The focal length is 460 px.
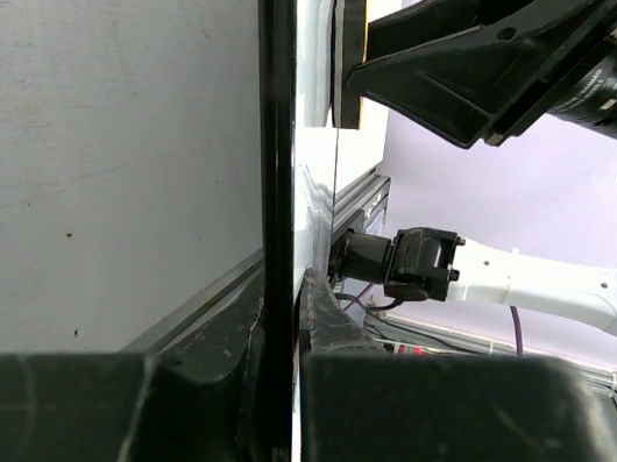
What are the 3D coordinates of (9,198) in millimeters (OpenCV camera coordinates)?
(-105, -11, 158)

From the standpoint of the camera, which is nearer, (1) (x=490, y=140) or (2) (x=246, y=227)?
(1) (x=490, y=140)

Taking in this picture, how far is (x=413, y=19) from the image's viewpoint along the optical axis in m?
0.252

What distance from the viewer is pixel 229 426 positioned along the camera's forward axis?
0.188ft

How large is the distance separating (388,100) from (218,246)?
14.4cm

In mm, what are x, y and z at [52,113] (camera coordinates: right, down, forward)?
(-95, -44, 168)

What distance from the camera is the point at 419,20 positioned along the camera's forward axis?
0.828 feet

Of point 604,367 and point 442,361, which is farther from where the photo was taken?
point 604,367

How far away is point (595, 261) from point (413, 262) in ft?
1.429

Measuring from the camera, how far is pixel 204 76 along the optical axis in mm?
252

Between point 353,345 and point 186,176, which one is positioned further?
point 186,176

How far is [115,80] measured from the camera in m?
0.193

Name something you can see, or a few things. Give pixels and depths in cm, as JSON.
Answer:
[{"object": "eraser", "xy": [346, 59], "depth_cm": 23.3}]

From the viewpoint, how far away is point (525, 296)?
0.507 metres

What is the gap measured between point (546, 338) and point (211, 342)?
85.7 centimetres

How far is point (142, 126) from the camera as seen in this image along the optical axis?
0.214 metres

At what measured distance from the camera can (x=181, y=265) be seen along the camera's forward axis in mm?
267

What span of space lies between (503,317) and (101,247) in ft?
2.579
